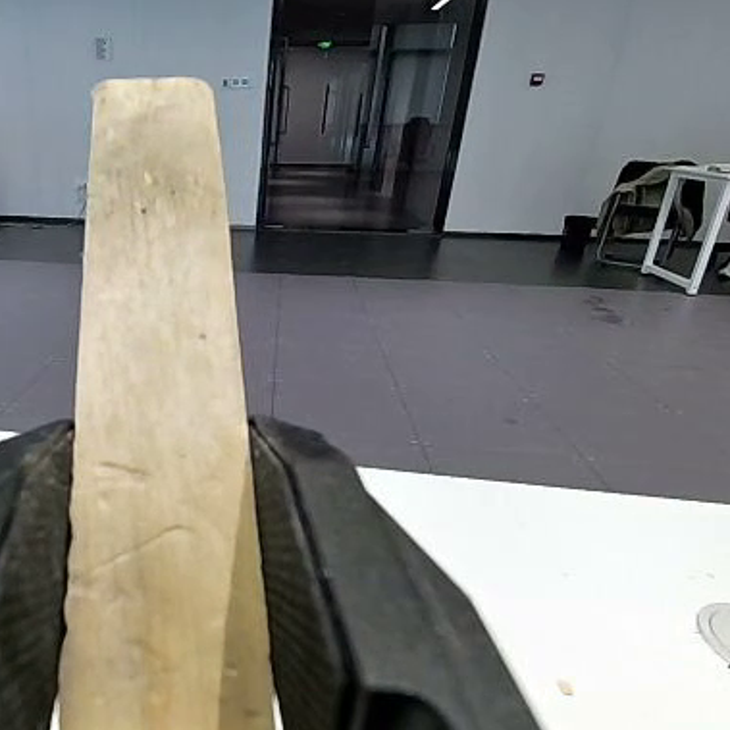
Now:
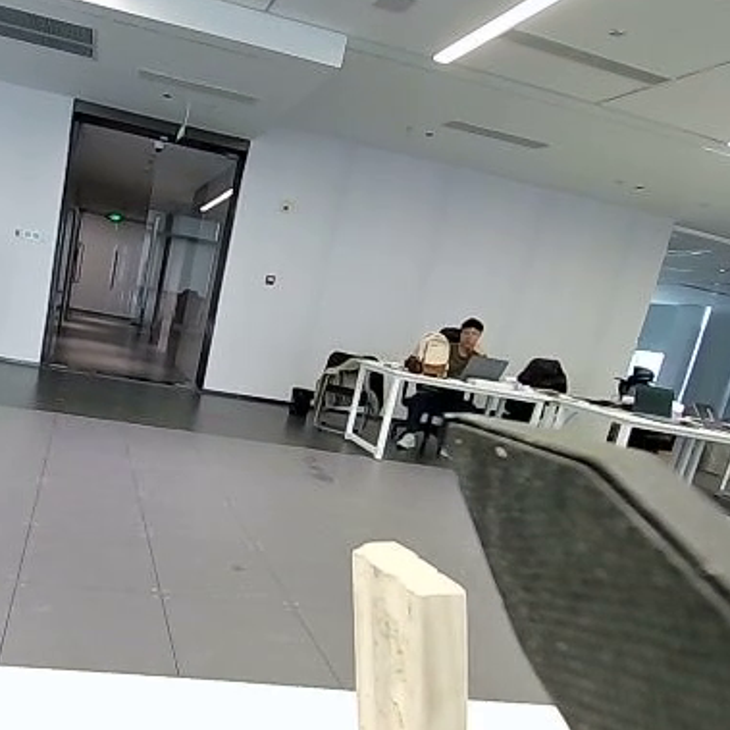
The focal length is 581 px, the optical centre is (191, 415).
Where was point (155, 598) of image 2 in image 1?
[412, 450]
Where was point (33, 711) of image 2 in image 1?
[440, 508]
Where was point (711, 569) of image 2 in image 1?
on the gripper
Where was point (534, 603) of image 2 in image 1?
on the gripper
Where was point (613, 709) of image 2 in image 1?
on the gripper
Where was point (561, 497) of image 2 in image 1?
on the gripper
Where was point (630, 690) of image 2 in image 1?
on the gripper
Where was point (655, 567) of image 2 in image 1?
on the gripper
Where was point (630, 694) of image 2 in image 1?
on the gripper
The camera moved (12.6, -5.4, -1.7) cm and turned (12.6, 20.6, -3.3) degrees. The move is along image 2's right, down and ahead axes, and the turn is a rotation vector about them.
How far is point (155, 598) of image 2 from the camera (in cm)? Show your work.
In image 1: (412, 450)
Lens distortion: small
With the camera's turn undone = (412, 450) rotated by (-12.6, -20.6, 3.3) degrees = (191, 583)
Parallax in x = 191 - 155 = 36 px
Pixels from centre = 191 - 191 = 0 px
Depth = (focal length * move right - pixels from centre * move ahead) / parallax = (581 * 12.6 - 0 * (-1.7)) / 36 = (7320.6 - 0) / 36 = 7320.6 / 36 = 203.4 cm
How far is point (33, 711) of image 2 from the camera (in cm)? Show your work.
In image 1: (440, 508)
Lens distortion: small
With the camera's turn undone = (440, 508) rotated by (-12.6, -20.6, 3.3) degrees = (215, 642)
Parallax in x = 215 - 33 = 182 px
Pixels from centre = 215 - 191 = 24 px
Depth = (focal length * move right - pixels from centre * move ahead) / parallax = (581 * 12.6 - 24 * (-1.7)) / 182 = (7320.6 - (-40.8)) / 182 = 7361.4 / 182 = 40.4 cm
